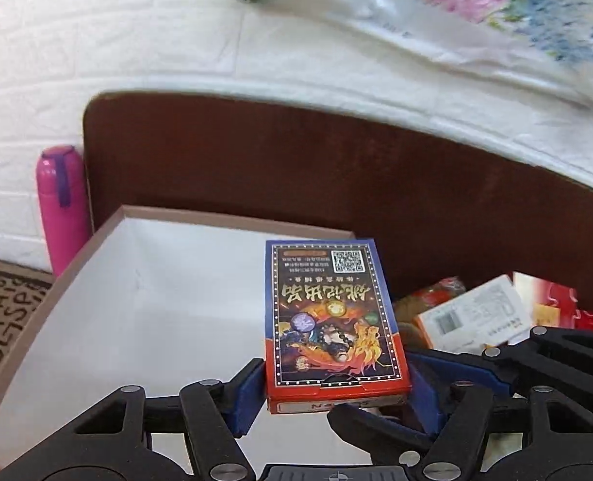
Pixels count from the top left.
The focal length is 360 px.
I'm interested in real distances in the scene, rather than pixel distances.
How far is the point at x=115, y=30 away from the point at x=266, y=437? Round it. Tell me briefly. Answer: Approximately 43 cm.
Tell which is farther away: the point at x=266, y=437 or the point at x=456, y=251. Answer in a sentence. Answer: The point at x=456, y=251 is deeper.
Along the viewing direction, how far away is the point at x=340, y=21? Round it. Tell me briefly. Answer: Around 29 cm.
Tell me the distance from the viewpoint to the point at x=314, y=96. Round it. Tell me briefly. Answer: About 34 cm.
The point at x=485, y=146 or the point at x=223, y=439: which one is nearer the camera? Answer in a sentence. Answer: The nearer one is the point at x=223, y=439.
